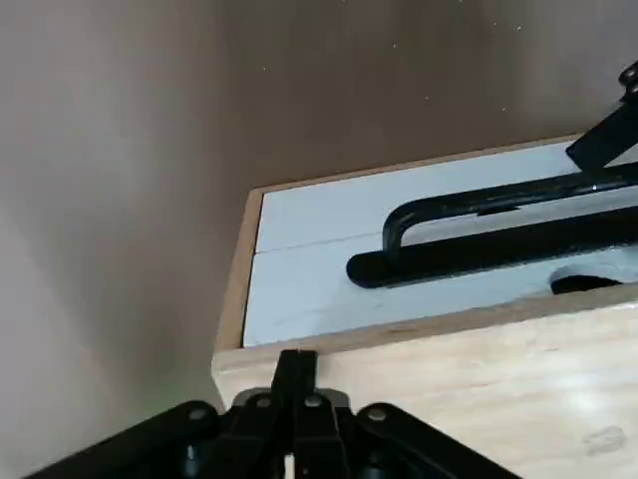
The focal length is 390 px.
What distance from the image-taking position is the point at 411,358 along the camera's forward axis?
0.142m

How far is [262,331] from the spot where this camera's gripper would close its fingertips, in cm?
2.5

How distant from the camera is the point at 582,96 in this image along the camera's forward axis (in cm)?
31.2

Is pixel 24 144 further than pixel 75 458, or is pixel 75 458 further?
pixel 24 144

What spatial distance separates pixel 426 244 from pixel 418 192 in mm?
100

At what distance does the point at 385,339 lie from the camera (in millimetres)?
141

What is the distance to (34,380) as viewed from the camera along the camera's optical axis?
431mm

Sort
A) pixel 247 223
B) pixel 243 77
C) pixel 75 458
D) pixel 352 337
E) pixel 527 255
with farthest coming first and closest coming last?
pixel 243 77, pixel 247 223, pixel 527 255, pixel 352 337, pixel 75 458

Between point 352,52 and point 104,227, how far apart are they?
0.259 m

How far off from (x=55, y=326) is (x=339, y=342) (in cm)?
38.0

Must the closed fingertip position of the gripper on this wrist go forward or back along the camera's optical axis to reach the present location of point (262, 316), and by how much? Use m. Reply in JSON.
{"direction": "forward", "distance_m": 0.020}

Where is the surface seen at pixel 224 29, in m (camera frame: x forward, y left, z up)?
(0.275, 0.069, 0.154)

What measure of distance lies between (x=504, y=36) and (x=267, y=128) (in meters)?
0.193

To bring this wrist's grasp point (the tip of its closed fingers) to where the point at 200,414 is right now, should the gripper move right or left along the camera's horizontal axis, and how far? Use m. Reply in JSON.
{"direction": "left", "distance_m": 0.024}

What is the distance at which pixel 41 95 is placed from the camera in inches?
11.36

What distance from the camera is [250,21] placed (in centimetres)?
27.3

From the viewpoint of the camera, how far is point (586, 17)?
28.4cm

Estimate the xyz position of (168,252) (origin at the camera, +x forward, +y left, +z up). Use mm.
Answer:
(361, 142, -7)

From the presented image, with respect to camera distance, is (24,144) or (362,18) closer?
(362,18)

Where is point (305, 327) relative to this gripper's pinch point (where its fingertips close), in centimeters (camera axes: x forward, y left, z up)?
(1.0, -0.2, 1.5)

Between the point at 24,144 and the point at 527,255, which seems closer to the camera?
the point at 527,255

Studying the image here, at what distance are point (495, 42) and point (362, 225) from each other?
185 mm

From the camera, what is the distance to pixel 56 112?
0.967ft

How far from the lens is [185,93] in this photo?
29.4 cm

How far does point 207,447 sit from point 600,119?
382mm

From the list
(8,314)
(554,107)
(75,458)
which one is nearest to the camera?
(75,458)

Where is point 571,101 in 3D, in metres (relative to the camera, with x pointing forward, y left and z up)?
(0.314, -0.206, 0.118)
